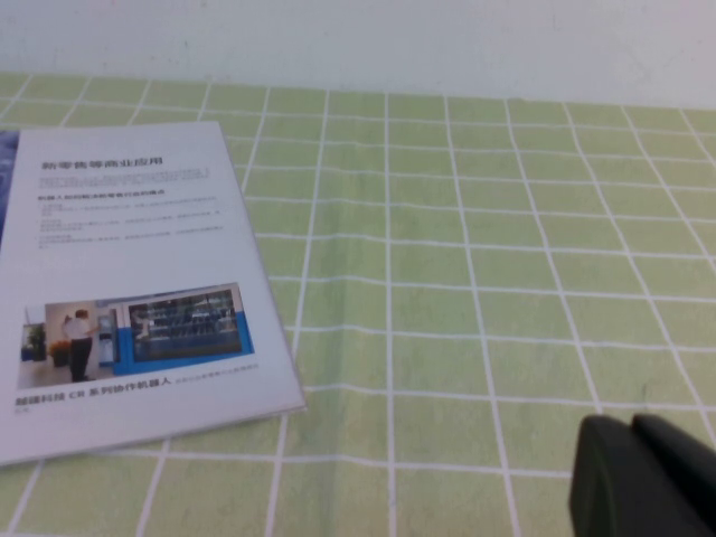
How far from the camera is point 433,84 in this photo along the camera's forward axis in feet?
1.839

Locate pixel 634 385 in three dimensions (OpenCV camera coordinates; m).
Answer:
(0.135, 0.049, 0.331)

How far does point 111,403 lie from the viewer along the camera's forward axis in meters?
0.301

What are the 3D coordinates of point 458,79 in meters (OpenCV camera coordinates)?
(0.083, -0.167, 0.557)

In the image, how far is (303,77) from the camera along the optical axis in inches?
22.06

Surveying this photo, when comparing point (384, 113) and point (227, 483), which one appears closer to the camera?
point (227, 483)

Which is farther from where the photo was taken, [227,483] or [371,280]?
[371,280]

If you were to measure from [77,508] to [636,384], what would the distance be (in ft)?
0.837

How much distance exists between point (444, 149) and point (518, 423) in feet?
0.818

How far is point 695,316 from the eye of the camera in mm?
373

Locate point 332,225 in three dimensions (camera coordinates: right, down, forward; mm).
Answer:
(-14, -36, 418)

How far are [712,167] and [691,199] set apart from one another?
54 millimetres

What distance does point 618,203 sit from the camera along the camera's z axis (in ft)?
1.491

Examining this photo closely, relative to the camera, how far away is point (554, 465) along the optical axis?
0.293 meters

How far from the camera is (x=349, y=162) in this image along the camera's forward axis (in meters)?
0.478

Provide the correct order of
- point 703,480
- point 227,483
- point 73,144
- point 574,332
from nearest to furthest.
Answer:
point 703,480
point 227,483
point 574,332
point 73,144

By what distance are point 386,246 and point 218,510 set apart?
19.1cm

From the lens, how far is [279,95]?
1.806ft

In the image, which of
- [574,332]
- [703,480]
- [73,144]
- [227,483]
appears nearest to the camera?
[703,480]

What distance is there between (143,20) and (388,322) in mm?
342

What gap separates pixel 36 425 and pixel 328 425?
0.405 ft

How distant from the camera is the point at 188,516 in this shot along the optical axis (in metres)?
0.265

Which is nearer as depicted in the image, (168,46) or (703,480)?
(703,480)
